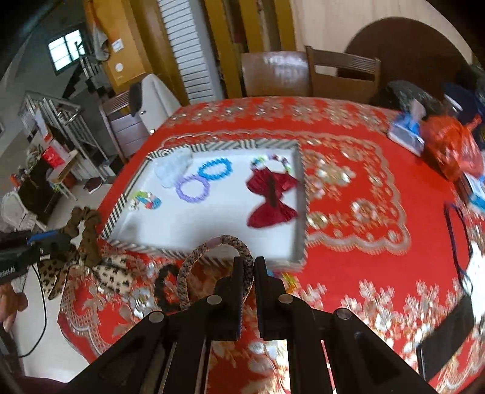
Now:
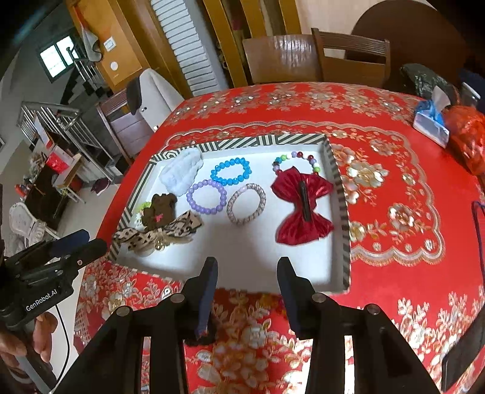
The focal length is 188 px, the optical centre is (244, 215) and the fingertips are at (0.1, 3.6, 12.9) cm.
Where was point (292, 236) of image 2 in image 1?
[260, 221]
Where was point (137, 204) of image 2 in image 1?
[132, 192]
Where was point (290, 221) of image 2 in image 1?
[260, 210]
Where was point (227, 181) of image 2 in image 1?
[211, 177]
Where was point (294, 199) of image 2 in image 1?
[264, 193]
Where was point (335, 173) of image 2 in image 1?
[303, 173]
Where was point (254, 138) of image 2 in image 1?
[236, 142]
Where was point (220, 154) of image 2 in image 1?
[207, 154]
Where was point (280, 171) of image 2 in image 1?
[256, 170]
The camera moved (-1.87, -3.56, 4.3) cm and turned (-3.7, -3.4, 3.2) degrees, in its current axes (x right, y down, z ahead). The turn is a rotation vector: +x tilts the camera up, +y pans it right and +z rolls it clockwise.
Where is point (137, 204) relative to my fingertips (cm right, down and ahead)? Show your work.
Match in image 1: (132, 192)
Lens distortion: large, but it has little effect on this depth
Corrected for the turn = (132, 192) rotated by (3.7, 3.4, -3.2) degrees = (144, 186)
Disparity in y = 186 - 204 = -18 px
Pixels from centre = 186 - 215 = -29 px
Depth = (focal length * move down - pixels from centre * move ahead) / disparity = (188 * (-3.56) - (-29) * 4.3) / (-18) = (-669.28 - (-124.7)) / (-18) = -544.58 / (-18) = 30.3 cm
Right of the camera ~ -19.7 cm
Down from the camera ~ -1.9 cm
Offset = (right, down, depth) - fingertips = (-19.7, -1.9, 30.3) - (0.1, 3.6, 12.9) = (-19.8, -5.5, 17.4) cm
Would closing now pinch that exact spot? no
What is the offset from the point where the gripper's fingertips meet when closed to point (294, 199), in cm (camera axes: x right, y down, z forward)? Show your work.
Match in image 1: (264, 193)
Lens distortion: small
Corrected for the turn = (264, 193) rotated by (3.7, 3.4, -3.2) degrees = (274, 179)
Disparity in x = 274 - 294 = -20 px
Pixels from centre = 274 - 244 = 30 px
Depth = (focal length * move right - pixels from centre * move ahead) / disparity = (188 * (-1.87) - 30 * 4.3) / (-20) = (-351.56 - 129) / (-20) = -480.56 / (-20) = 24.0 cm
Right of the camera ~ 6.6 cm
Down from the camera ~ -2.0 cm
Offset = (right, down, depth) - fingertips = (6.6, -2.0, 24.0) - (0.1, 3.6, 12.9) = (6.5, -5.6, 11.1) cm
Would closing now pinch that exact spot? no
